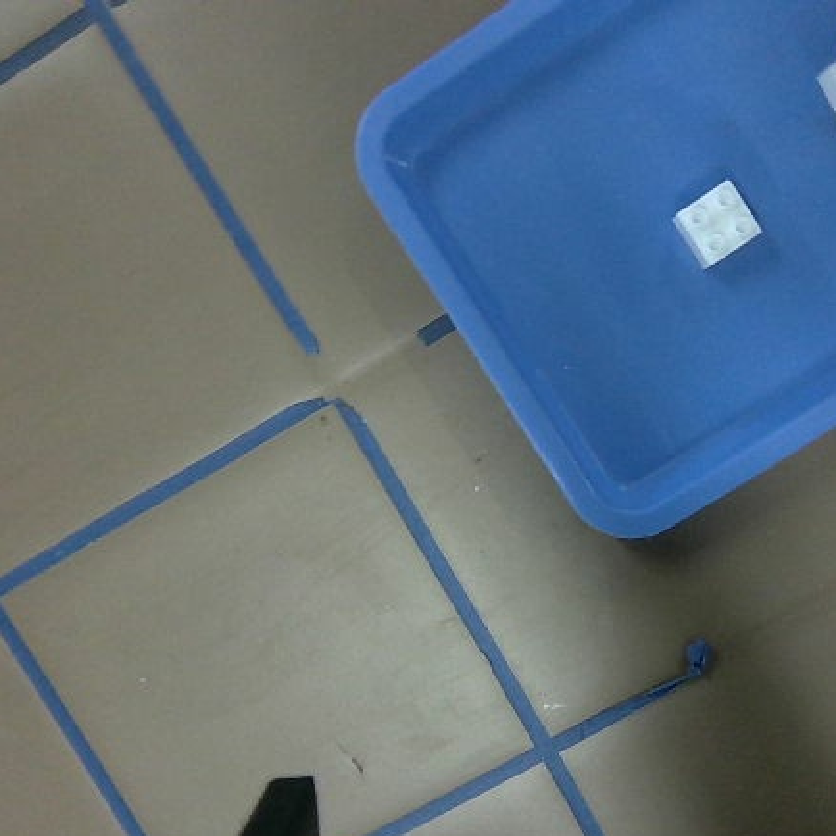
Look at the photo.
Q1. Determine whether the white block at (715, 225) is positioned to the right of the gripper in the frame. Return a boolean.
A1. True

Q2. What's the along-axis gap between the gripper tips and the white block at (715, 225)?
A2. 319 mm.

